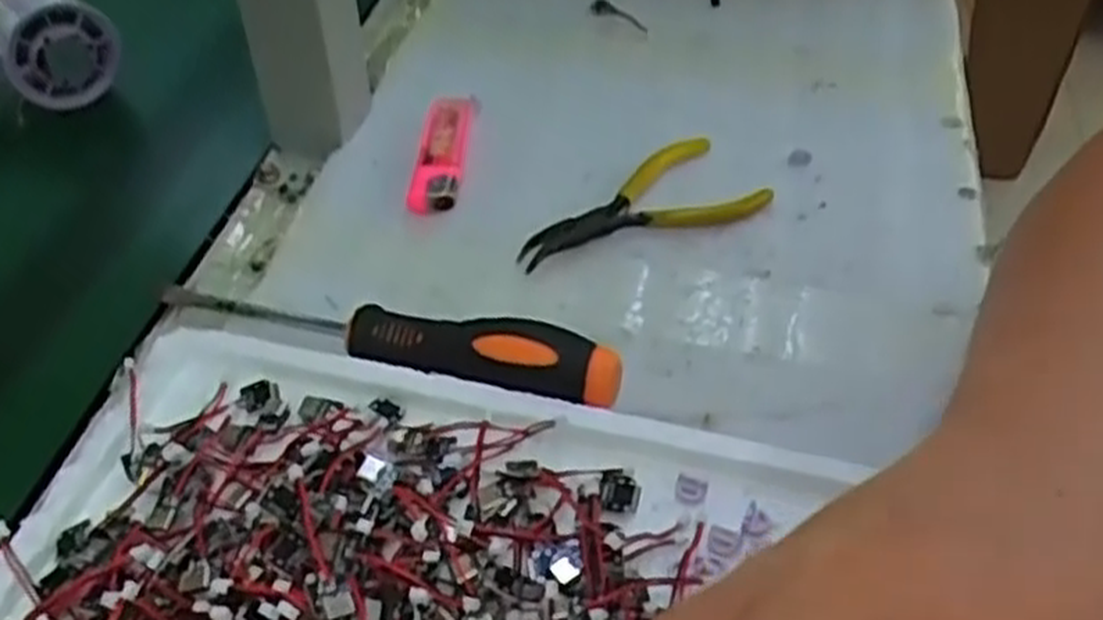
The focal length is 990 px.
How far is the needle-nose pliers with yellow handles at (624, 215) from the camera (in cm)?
45.4
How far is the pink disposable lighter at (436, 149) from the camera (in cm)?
47.5
